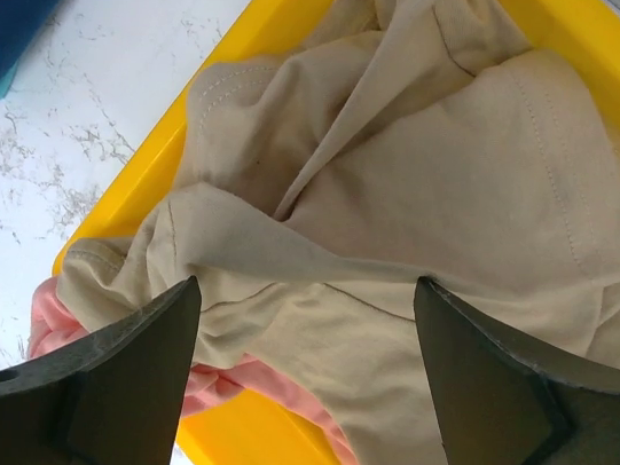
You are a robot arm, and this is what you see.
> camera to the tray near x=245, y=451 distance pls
22.6 cm.
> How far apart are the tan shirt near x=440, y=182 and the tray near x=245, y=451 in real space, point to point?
16.6 cm.
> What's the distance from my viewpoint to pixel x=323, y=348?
17.8 cm.
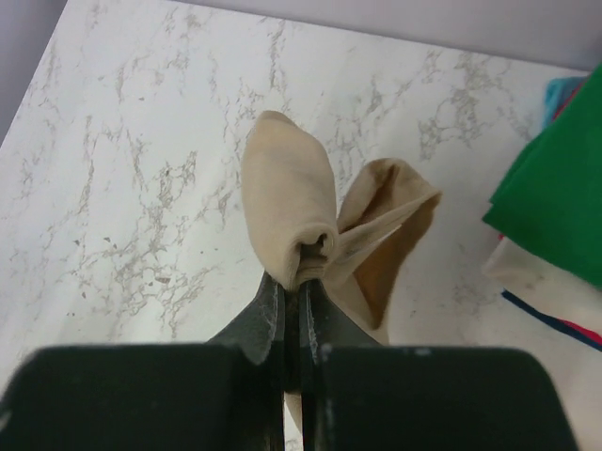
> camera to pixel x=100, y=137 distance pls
60.1 cm.
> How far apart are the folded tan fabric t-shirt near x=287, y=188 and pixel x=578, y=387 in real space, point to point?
35.6 cm.
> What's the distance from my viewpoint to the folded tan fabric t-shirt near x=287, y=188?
15.1 cm.
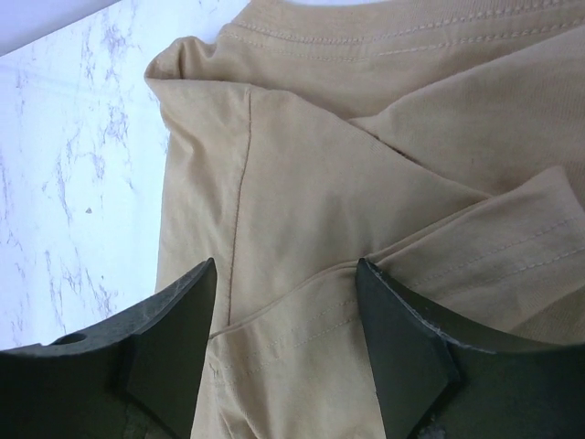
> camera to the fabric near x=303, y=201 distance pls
15.9 cm.
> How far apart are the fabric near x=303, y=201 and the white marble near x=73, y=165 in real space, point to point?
28.0 cm.
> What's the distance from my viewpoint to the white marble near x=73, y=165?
33.7 cm.
